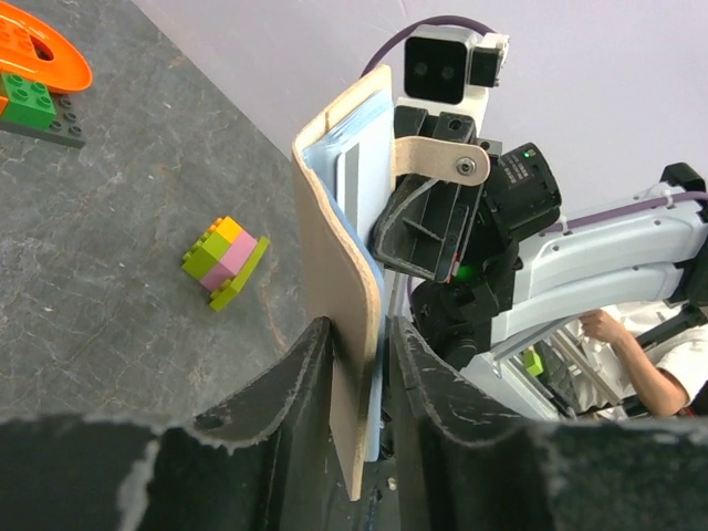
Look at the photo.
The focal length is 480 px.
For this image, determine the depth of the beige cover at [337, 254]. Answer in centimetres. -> 13.3
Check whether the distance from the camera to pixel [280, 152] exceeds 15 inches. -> yes
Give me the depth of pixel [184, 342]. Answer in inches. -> 14.6
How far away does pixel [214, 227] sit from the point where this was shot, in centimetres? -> 43.8
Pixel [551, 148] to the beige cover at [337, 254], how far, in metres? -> 0.652
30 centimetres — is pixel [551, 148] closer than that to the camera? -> no
